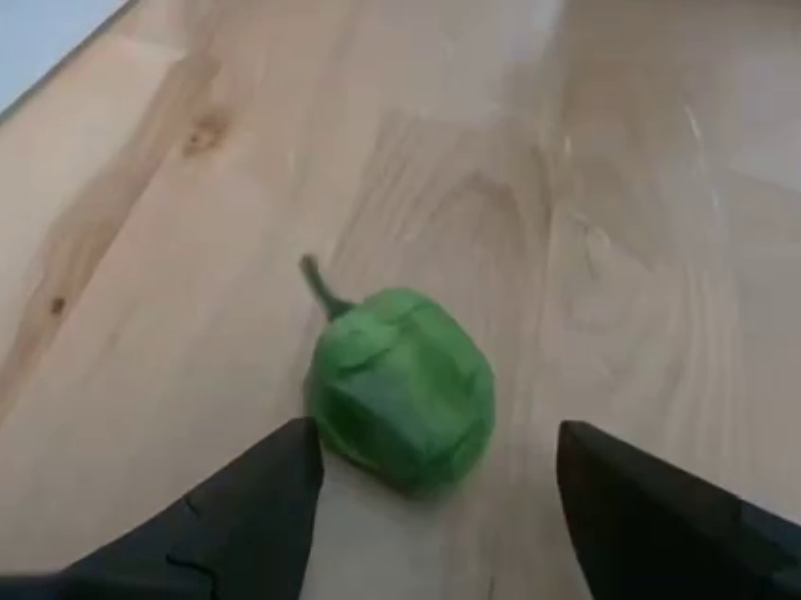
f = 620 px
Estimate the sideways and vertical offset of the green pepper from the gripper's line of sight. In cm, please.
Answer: Move 0.7 cm left and 1.2 cm up to align with the green pepper.
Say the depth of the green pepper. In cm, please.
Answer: The camera is 10.6 cm from the green pepper.
